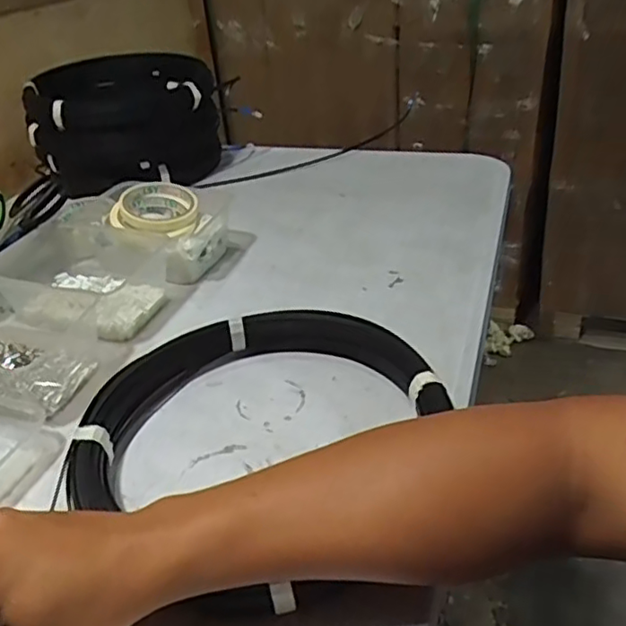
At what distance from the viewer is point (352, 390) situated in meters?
0.537

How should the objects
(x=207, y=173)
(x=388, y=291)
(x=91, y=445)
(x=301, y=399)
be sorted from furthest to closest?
1. (x=207, y=173)
2. (x=388, y=291)
3. (x=301, y=399)
4. (x=91, y=445)

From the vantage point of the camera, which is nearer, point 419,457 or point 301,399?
point 419,457

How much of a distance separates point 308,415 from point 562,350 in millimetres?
1346

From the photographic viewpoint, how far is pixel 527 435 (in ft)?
1.127

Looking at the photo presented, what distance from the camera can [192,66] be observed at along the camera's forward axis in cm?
101.3

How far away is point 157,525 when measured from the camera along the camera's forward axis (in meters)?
0.329

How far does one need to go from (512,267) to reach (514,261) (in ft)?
0.067

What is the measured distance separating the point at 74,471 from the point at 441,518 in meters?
0.269

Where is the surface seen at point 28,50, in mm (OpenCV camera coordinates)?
(-512, -472, 1107)

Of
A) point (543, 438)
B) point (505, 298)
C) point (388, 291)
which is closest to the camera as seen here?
point (543, 438)

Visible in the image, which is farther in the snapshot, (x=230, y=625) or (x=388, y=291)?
(x=388, y=291)

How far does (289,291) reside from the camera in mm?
691

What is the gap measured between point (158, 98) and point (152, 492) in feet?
2.521

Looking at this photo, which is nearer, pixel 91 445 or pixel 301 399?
pixel 91 445

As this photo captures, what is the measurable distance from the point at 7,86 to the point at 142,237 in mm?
608

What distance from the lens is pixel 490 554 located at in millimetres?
327

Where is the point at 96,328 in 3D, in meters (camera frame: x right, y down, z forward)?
(-0.216, 0.016, 0.613)

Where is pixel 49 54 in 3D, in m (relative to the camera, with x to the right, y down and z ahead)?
(-0.486, -0.478, 1.136)

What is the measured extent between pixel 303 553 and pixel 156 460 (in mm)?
208

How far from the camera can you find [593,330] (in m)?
1.650

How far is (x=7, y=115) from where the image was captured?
1.073 m

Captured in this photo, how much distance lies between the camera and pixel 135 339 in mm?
634
